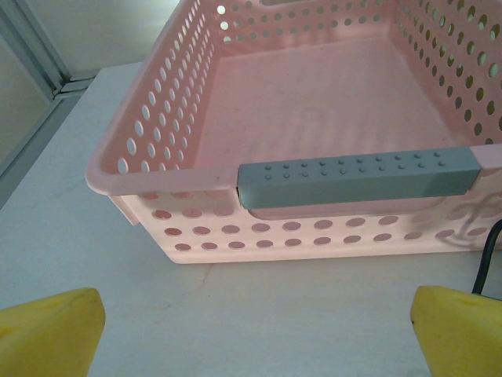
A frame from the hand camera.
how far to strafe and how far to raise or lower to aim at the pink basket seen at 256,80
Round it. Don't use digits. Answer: Right by zero centimetres; up by four centimetres.
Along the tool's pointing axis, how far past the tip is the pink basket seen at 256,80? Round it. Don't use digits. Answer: Twenty-six centimetres.
